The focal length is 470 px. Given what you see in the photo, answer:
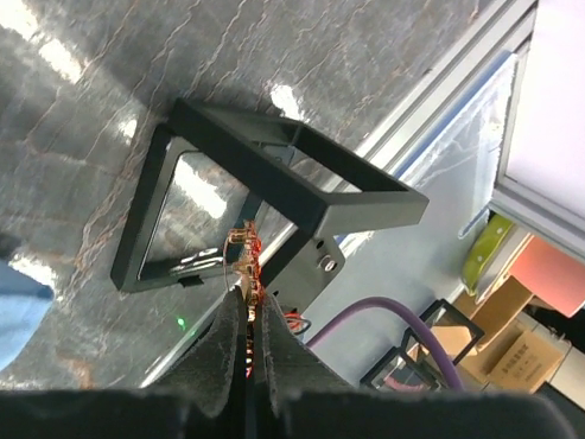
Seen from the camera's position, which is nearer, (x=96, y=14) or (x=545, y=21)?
(x=96, y=14)

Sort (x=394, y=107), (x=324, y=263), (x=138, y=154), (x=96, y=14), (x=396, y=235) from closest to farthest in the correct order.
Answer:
(x=96, y=14) → (x=138, y=154) → (x=394, y=107) → (x=324, y=263) → (x=396, y=235)

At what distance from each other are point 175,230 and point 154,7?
86 millimetres

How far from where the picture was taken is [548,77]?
1.232 ft

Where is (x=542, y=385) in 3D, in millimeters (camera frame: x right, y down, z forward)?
(1830, 1214, 3458)

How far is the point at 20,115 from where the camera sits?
0.122 meters

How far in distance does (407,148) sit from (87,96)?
226 millimetres

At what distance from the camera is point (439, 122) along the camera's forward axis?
326mm

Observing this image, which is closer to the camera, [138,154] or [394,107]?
[138,154]

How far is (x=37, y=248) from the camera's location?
0.149 meters

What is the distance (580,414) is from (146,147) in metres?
3.960

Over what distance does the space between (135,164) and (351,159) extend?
0.079 meters

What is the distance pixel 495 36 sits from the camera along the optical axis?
311 millimetres

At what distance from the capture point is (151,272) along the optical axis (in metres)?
0.186

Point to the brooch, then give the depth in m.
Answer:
(249, 263), 0.140 m

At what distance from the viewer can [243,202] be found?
21.0 centimetres

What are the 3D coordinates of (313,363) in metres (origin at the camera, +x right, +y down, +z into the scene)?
(0.004, 0.028, 0.089)

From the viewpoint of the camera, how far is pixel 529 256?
0.614 m
